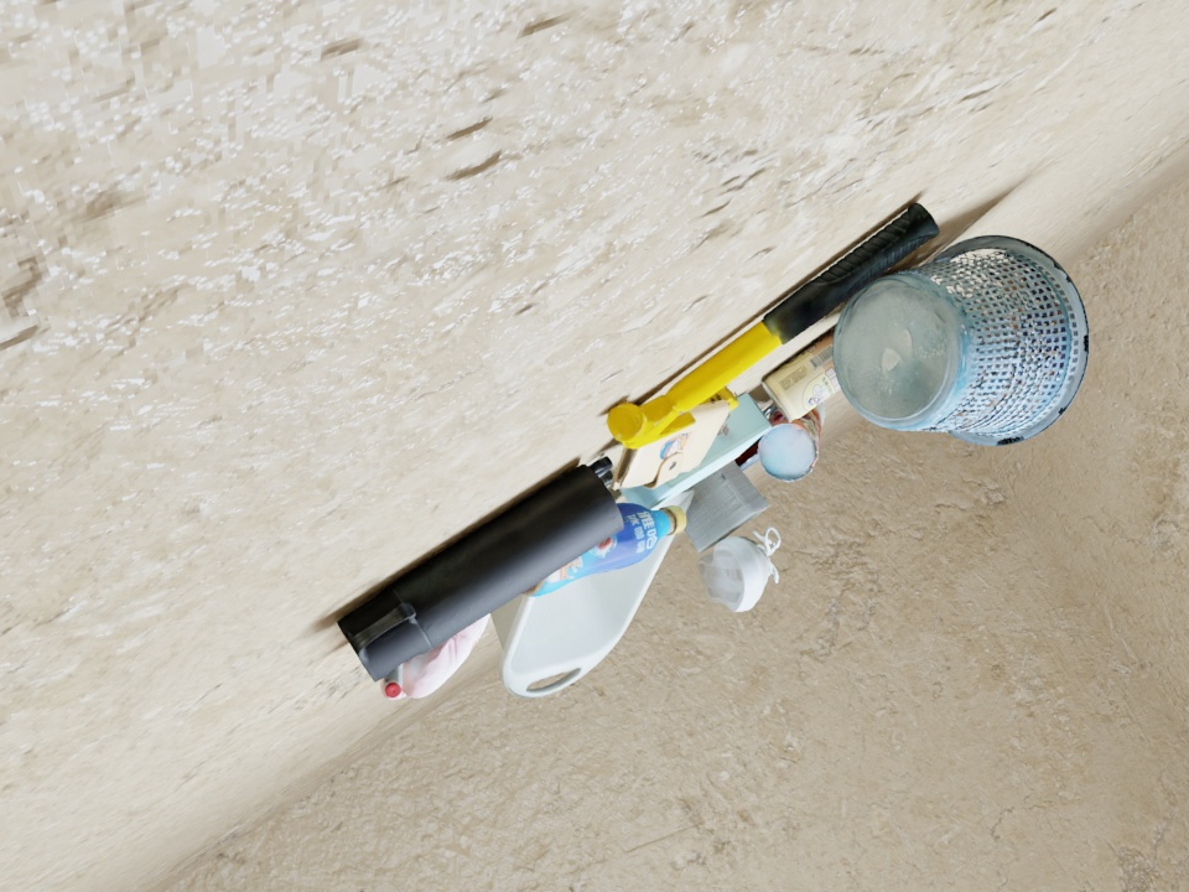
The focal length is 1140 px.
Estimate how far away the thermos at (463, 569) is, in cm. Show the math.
Opposite edges: (349, 643), (611, 475)
Real size across the view ~ 25.8 cm
Size in the image = sqrt((611 - 349)**2 + (643 - 475)**2) = 311 px
Distance = focal length * real size / size in the image = 1140 * 25.8 / 311 = 94.6 cm
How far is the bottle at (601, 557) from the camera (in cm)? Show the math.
Opposite edges: (530, 594), (684, 511)
Real size across the view ~ 17.1 cm
Size in the image = sqrt((684 - 530)**2 + (594 - 511)**2) = 175 px
Distance = focal length * real size / size in the image = 1140 * 17.1 / 175 = 111.4 cm
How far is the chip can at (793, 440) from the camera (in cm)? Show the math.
Opposite edges: (817, 410), (768, 475)
Real size across the view ~ 9.9 cm
Size in the image = sqrt((817 - 768)**2 + (475 - 410)**2) = 81 px
Distance = focal length * real size / size in the image = 1140 * 9.9 / 81 = 139.3 cm
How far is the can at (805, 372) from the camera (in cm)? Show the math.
Opposite edges: (762, 387), (832, 337)
Real size across the view ~ 9.6 cm
Size in the image = sqrt((832 - 762)**2 + (387 - 337)**2) = 86 px
Distance = focal length * real size / size in the image = 1140 * 9.6 / 86 = 127.3 cm
